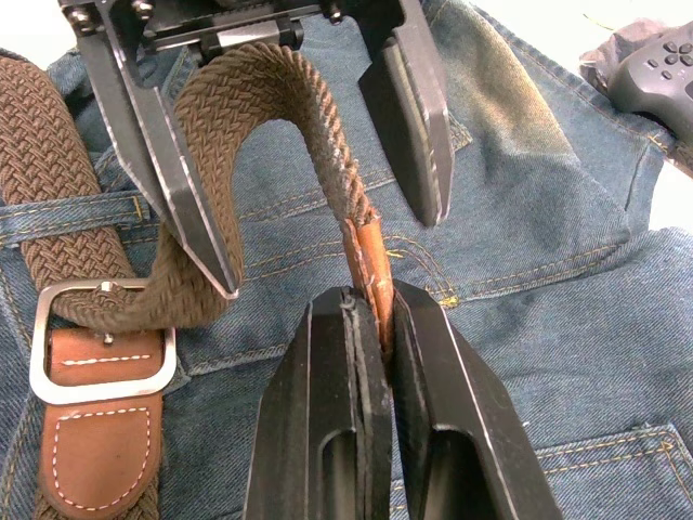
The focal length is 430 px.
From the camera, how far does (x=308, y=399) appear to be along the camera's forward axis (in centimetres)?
6.2

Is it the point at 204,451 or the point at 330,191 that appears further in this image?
the point at 204,451

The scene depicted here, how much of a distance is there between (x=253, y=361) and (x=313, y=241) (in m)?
0.061

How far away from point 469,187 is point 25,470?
228mm

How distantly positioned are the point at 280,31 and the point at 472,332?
138 mm

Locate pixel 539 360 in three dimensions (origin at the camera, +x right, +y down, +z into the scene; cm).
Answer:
(8.0, 4.3, 17.3)

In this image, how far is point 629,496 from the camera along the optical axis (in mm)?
146

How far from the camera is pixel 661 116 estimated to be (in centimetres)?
30.3

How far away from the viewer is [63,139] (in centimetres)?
18.6

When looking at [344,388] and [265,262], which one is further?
[265,262]

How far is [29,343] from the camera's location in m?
0.150

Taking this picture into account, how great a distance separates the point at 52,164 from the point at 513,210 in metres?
0.219

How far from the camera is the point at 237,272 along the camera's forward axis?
11.8cm

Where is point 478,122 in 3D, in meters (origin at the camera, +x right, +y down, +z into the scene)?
(0.084, -0.085, 0.269)

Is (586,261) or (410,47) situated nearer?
(410,47)

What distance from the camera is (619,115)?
317 mm

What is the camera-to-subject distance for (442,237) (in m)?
0.213

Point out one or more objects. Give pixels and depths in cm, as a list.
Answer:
- silver buckle [103,341]: 14.2 cm
